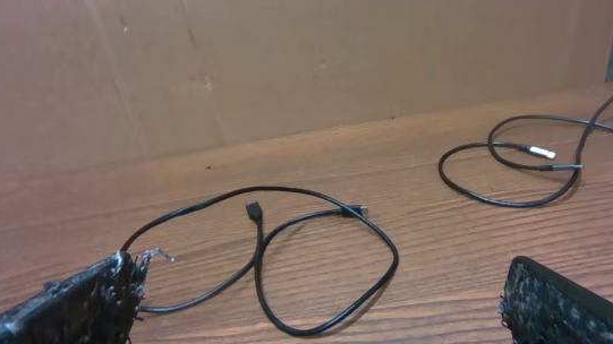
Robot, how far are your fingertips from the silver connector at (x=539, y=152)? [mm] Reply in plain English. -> Measured at the fingertips, my distance to the silver connector at (x=539, y=152) is 443 mm.
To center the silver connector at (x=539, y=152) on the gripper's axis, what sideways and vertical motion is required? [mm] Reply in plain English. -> The in-plane displacement from the gripper axis to the silver connector at (x=539, y=152) amounts to 259 mm to the right and 132 mm down.
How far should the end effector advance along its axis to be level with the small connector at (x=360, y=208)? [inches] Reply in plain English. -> Looking down the gripper's axis, the fingertips are behind the small connector at (x=360, y=208) by 10.5 in.
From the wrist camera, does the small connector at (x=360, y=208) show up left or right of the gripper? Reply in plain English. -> Relative to the end effector, the small connector at (x=360, y=208) falls on the right.
